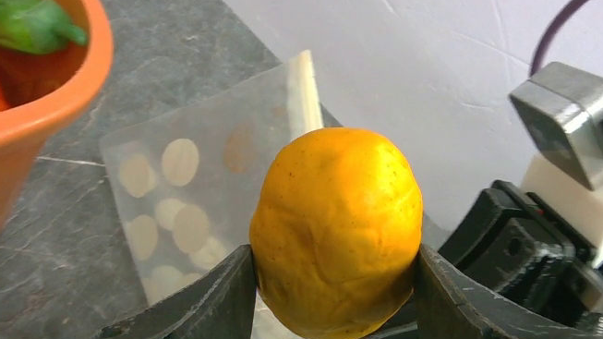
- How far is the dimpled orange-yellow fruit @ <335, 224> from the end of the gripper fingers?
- 4.0 centimetres
